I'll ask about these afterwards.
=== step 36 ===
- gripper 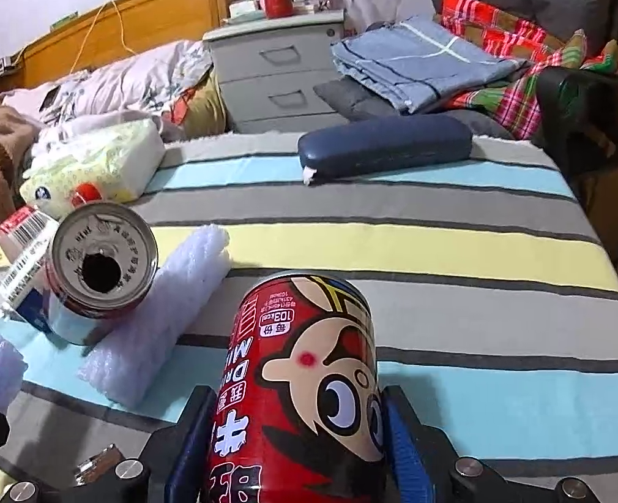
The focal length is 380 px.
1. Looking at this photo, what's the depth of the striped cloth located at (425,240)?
8.7 inches
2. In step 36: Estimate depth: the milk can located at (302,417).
3.2 inches
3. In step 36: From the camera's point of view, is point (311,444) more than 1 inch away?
yep
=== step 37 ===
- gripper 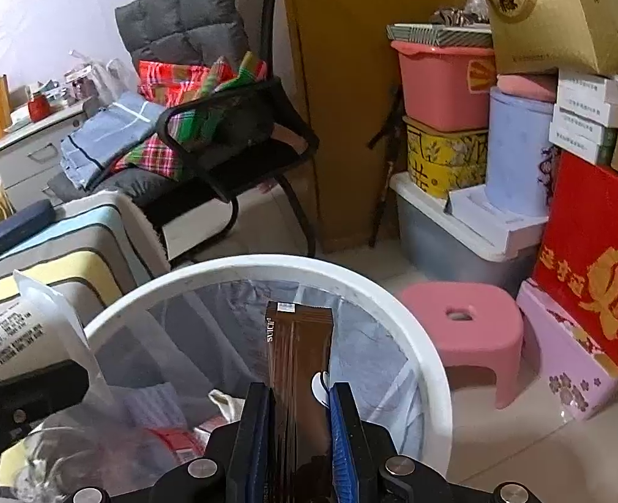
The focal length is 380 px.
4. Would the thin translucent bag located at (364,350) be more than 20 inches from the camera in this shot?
nope
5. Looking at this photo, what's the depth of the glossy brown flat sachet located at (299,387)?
4.5 inches
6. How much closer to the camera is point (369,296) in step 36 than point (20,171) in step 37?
30.3 inches
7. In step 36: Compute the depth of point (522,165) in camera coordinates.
11.1 inches
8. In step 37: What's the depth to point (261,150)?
31.2 inches
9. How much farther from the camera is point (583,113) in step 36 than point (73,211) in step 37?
3.5 inches
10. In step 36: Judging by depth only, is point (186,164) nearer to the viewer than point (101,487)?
nope
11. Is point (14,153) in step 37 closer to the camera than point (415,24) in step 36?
nope
